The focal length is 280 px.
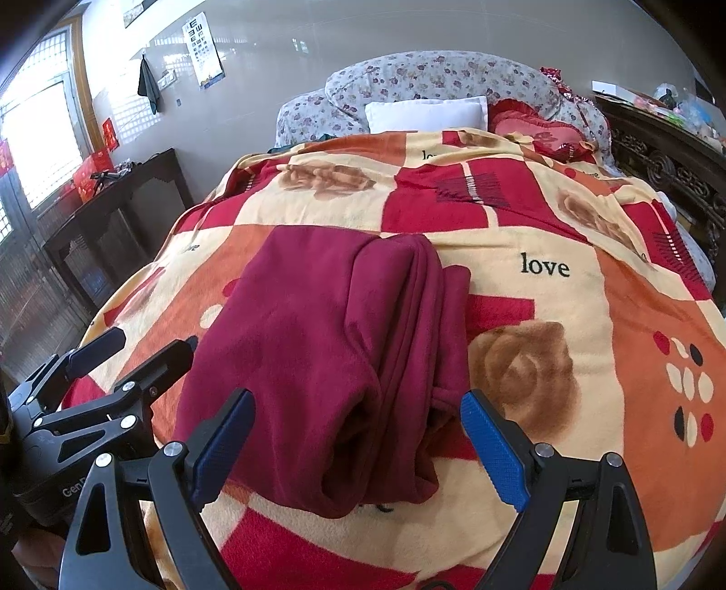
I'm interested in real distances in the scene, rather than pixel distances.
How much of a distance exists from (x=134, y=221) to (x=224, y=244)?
7.578 feet

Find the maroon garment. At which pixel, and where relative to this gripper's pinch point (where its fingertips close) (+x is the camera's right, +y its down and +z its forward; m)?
(318,345), offset (-0.025, -0.016, 0.040)

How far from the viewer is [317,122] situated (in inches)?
33.57

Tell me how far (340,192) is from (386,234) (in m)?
0.130

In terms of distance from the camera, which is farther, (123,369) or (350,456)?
(123,369)

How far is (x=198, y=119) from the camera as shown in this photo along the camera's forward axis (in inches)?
45.36

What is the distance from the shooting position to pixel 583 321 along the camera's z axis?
0.633 ft

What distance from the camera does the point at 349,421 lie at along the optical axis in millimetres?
133

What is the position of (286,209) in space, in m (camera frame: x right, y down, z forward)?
(-0.109, -0.156, 0.394)

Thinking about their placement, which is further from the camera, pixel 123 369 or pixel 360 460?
pixel 123 369

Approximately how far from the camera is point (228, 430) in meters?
0.082

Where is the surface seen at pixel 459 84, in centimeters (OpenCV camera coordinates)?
(34.5, -77.7, 66.4)

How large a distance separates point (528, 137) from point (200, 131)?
1682mm

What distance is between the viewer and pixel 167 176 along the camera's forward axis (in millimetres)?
1337

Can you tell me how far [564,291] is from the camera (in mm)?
213

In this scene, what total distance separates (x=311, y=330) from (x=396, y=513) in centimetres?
13.3

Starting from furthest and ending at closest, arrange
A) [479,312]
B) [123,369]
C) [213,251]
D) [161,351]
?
[213,251]
[123,369]
[479,312]
[161,351]

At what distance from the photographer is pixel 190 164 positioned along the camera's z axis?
1.391 meters
